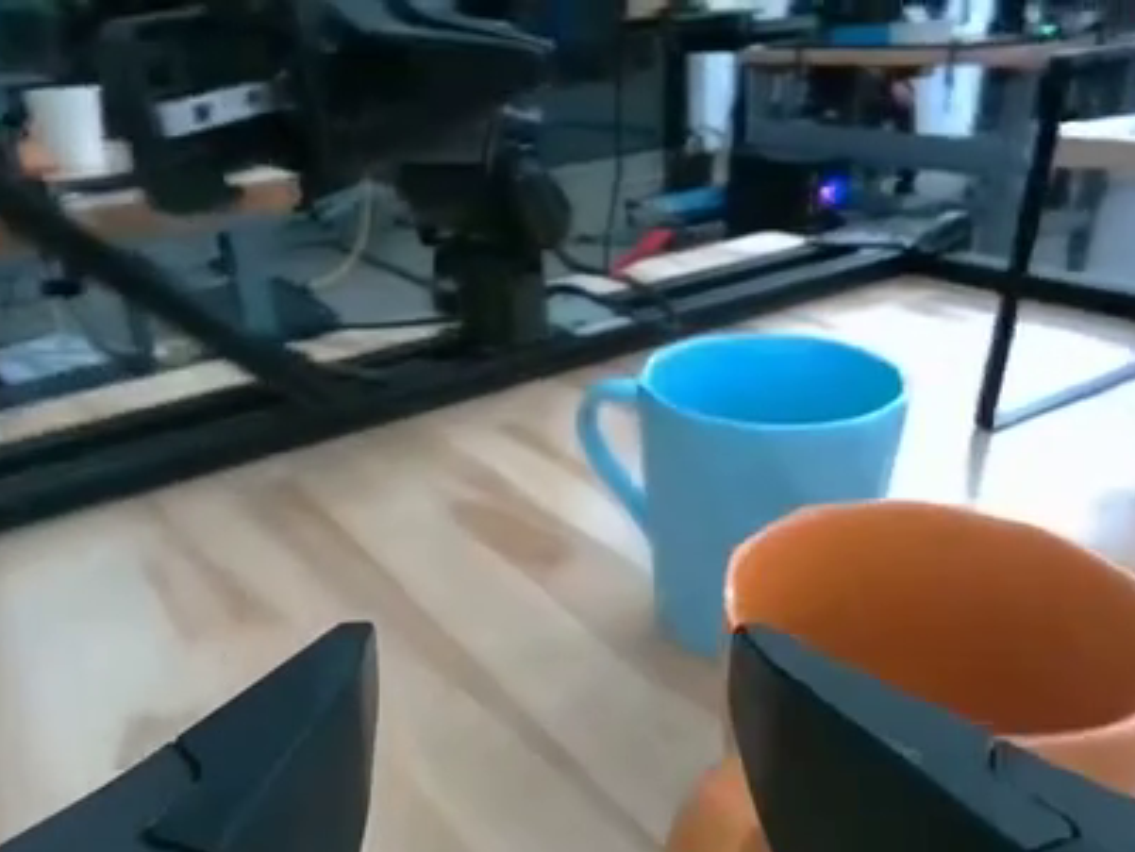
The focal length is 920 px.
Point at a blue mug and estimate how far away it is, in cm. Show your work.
Position in the image: (762, 462)
Edges: (640, 522), (905, 407)
Size in pixels = √((905 - 640)² + (522 - 407)²) = 289 px
Actual size ≈ 9.3 cm
Depth = focal length × actual size / size in pixels = 920 × 9.3 / 289 = 29.6 cm
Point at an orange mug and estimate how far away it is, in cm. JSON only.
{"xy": [932, 593], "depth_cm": 22.2}
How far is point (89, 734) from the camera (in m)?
0.312
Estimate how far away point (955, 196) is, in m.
3.362
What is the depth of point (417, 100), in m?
0.318
